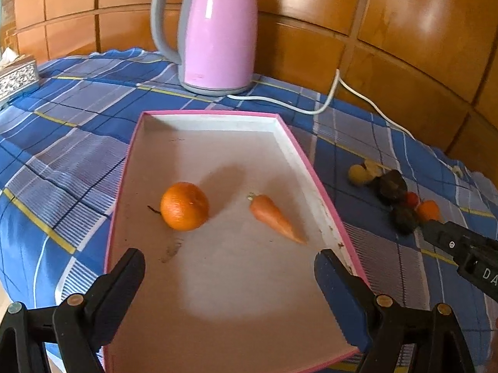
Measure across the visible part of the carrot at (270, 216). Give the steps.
Physical size ≈ 5.6 cm
Edge pixels: (251, 195), (292, 240)
Apparent size = √((292 − 251)² + (240 − 195)²) = 61 px
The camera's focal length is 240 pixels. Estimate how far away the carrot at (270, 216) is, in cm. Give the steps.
Depth = focal length × physical size ÷ apparent size = 240 × 5.6 ÷ 61 = 22.0 cm
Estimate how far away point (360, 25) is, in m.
0.375
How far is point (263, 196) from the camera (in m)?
0.214
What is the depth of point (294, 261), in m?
0.191
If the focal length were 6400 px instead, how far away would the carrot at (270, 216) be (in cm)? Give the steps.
Depth = focal length × physical size ÷ apparent size = 6400 × 5.6 ÷ 61 = 587.5 cm
